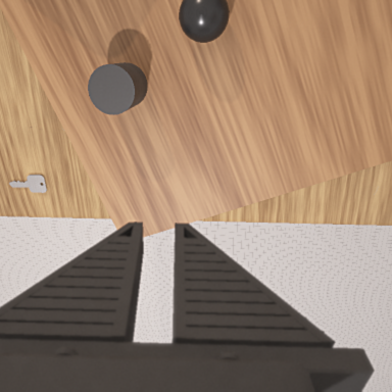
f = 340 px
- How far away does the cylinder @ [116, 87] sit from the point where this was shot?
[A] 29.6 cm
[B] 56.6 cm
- [A]
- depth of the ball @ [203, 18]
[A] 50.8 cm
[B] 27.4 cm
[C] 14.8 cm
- [B]
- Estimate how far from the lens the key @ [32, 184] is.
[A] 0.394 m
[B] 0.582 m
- [A]
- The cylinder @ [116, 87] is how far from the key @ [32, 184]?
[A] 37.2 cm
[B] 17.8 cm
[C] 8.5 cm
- [B]
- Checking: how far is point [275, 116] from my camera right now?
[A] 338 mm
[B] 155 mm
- [A]
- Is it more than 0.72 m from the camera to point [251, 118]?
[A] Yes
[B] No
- [B]
